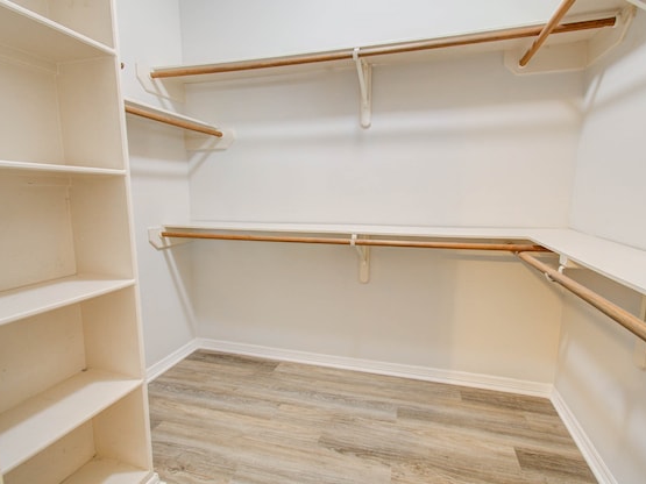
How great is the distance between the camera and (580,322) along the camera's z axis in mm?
1534

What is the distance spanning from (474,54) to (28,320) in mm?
2322

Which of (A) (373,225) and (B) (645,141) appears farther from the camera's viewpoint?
(A) (373,225)

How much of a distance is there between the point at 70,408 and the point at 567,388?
7.33 feet

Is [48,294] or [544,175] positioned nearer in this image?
[48,294]

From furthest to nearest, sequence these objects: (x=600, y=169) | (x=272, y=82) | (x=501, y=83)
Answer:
(x=272, y=82)
(x=501, y=83)
(x=600, y=169)

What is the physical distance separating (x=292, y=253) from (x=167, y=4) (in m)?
1.79

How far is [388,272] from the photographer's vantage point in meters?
2.02

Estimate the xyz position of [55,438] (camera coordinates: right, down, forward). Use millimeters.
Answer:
(-810, 596, 1003)

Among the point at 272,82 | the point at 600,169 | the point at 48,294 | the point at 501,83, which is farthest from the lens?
the point at 272,82

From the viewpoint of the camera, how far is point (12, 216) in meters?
1.13

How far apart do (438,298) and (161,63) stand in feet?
7.49

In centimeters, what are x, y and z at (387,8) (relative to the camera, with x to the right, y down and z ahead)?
(37, -133, 180)

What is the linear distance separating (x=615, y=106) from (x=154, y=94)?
2419 millimetres

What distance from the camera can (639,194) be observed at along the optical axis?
1.14 m

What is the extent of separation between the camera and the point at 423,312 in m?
1.98

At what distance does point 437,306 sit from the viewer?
6.39 ft

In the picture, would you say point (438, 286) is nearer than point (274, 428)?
No

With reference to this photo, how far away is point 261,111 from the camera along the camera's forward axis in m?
2.11

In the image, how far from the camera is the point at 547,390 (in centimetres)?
182

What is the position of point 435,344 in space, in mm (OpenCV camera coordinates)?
(717, 650, 1979)

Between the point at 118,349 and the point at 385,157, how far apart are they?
165 cm

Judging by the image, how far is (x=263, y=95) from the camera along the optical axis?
209 cm
